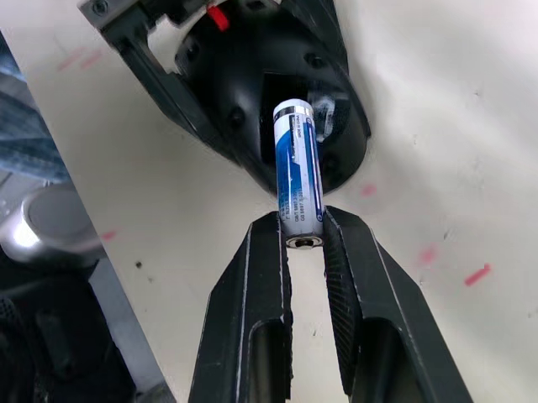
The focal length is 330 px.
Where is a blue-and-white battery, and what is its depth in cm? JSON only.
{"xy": [298, 180], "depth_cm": 9.7}
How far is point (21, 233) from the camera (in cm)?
30.1
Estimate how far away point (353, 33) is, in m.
0.167
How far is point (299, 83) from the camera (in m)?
0.135
